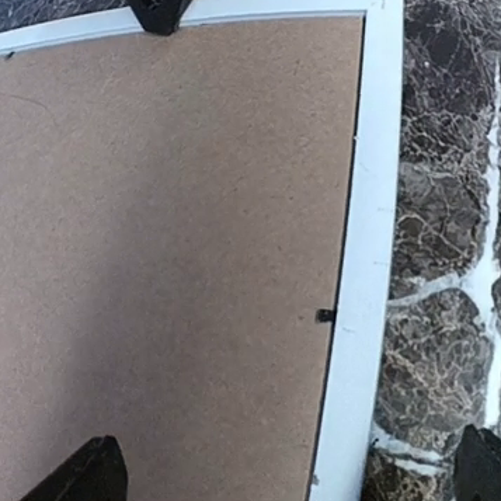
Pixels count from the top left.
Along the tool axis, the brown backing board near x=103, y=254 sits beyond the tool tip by 4.4 inches.
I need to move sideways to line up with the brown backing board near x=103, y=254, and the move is 3.2 inches to the left.
